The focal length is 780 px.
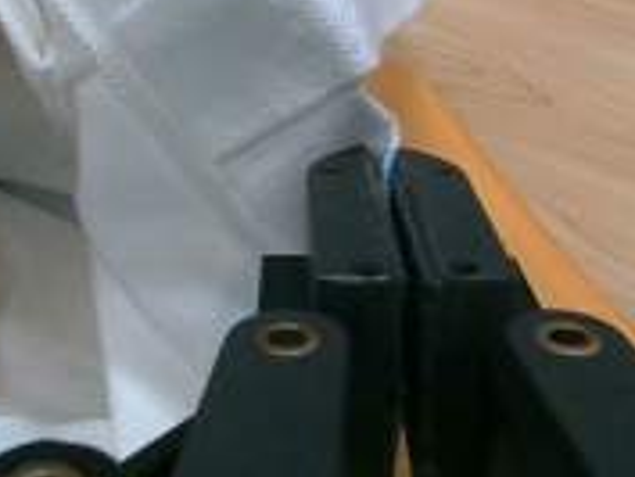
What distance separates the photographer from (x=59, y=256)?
200mm

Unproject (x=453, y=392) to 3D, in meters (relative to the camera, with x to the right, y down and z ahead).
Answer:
(0.014, 0.015, 0.081)

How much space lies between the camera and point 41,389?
181mm

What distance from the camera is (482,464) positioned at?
8.3 centimetres

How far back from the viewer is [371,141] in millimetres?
106

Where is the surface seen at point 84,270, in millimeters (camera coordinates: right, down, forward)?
(-59, 8, 199)

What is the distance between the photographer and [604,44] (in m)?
0.29

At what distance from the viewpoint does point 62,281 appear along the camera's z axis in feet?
0.65

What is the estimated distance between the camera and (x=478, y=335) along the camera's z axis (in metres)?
0.08

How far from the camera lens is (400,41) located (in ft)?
0.91

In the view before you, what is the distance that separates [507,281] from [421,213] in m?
0.02

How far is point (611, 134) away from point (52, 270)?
18.4 cm

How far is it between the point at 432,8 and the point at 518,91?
1.98 inches

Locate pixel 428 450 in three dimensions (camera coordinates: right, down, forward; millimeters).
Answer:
(11, 22, 83)

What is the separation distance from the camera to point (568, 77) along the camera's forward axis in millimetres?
277
